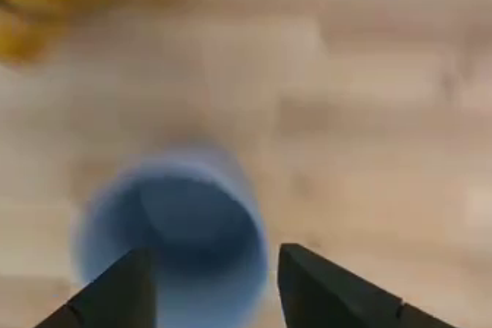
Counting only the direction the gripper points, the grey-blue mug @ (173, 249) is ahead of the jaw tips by 154 mm.
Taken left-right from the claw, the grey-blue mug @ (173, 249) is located 18 mm left.
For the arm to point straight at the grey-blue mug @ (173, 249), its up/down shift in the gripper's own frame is 79 mm down.
